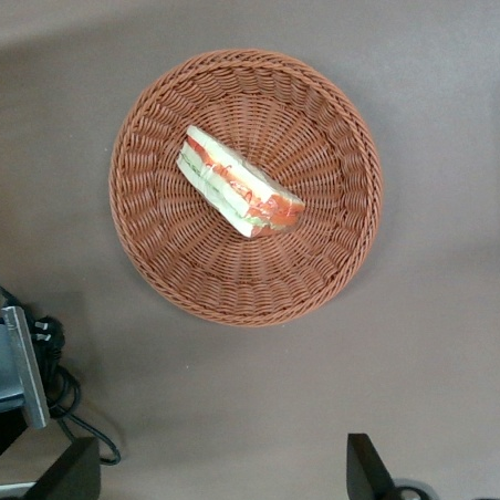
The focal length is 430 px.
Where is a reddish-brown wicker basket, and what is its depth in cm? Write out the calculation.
Position in the image: (259, 100)
Opposite edges: (245, 50), (245, 325)
Size in the image = 325 - 50 = 275 px
Actual size ≈ 29.2 cm
Distance = focal length * actual size / size in the image = 430 * 29.2 / 275 = 45.7 cm
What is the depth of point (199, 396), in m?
0.582
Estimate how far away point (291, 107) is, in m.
0.476
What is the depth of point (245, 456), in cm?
60.6
